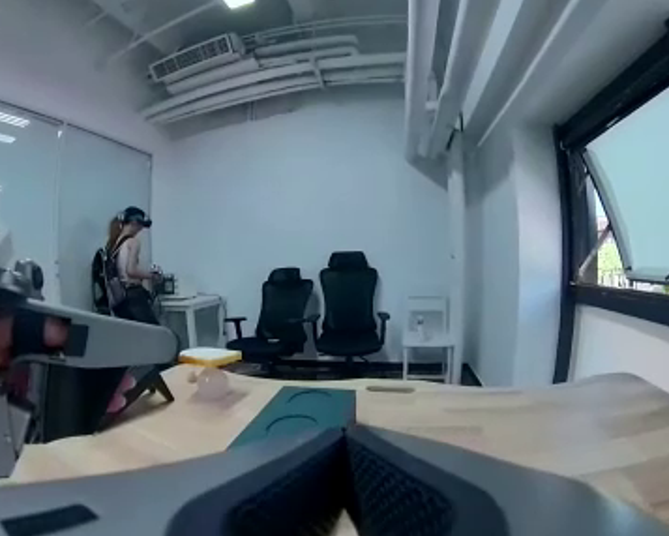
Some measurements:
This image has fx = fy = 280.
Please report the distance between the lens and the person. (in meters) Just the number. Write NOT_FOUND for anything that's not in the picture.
2.13

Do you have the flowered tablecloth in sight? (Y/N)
N

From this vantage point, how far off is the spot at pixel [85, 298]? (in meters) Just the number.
2.14

